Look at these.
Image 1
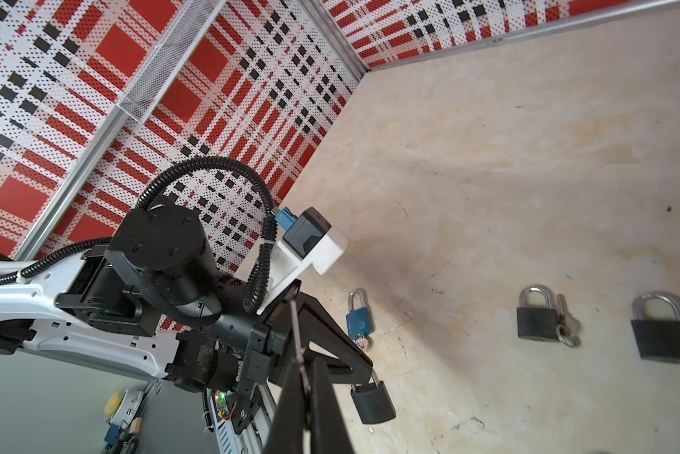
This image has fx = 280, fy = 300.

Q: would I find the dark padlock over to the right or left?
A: right
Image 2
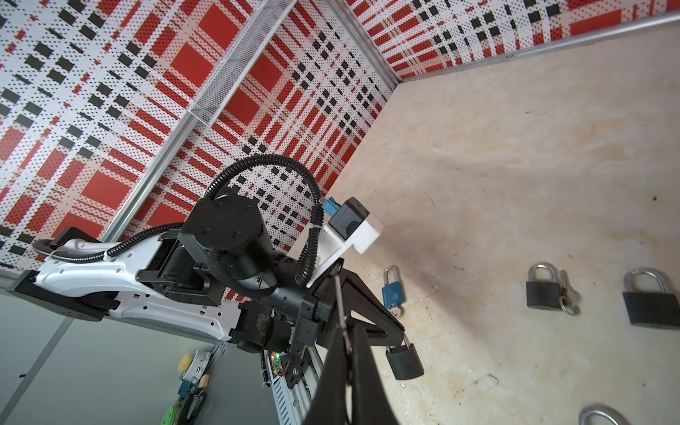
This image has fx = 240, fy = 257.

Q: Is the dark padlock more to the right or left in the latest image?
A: right
